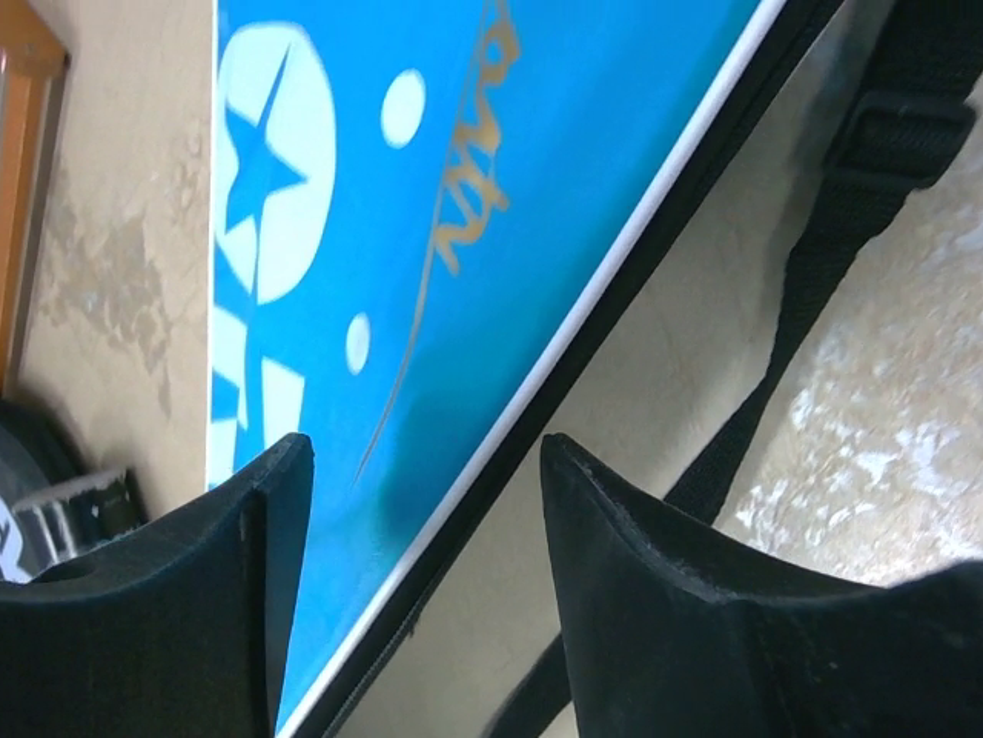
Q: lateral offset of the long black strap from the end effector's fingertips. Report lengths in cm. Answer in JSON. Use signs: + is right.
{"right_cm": 10.7}
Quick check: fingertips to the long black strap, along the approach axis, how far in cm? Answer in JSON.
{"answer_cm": 5.4}
